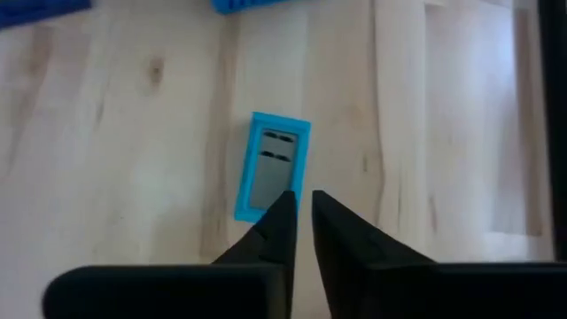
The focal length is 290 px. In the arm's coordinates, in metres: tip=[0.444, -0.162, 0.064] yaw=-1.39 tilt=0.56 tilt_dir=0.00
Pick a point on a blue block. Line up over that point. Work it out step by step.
Blue block: pixel (274, 164)
Where the gripper would land: (287, 210)
Error right in the picture ~ -0.009 m
Error up in the picture ~ 0.026 m
Picture right, in the arm's axes = (cos(yaw), sin(yaw)) = (cos(-1.39), sin(-1.39)) = (0.180, -0.984)
Picture up, in the arm's axes = (-sin(yaw), cos(yaw)) = (0.984, 0.180)
Move = error right * picture right + error up * picture up = -0.009 * (0.180, -0.984) + 0.026 * (0.984, 0.180) = (0.024, 0.014) m
Goal = tip + move = (0.444, -0.162) + (0.024, 0.014) = (0.468, -0.148) m
Distance to move = sqrt(0.024**2 + 0.014**2) = 0.028 m
Already lined up (within 0.02 m)? 0.028 >= 0.02, so no
